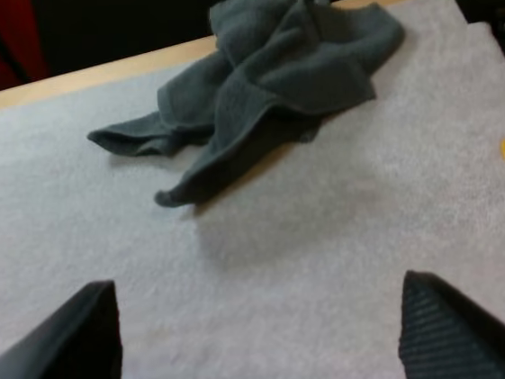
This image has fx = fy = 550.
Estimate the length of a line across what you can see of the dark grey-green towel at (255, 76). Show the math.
True size ≈ 25.5 cm
Endpoints: (138, 155), (357, 9)
Size in the image = √((357 − 138)² + (155 − 9)²) = 263 px
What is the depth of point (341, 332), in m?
0.358
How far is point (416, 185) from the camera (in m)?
0.417
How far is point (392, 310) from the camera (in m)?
0.358
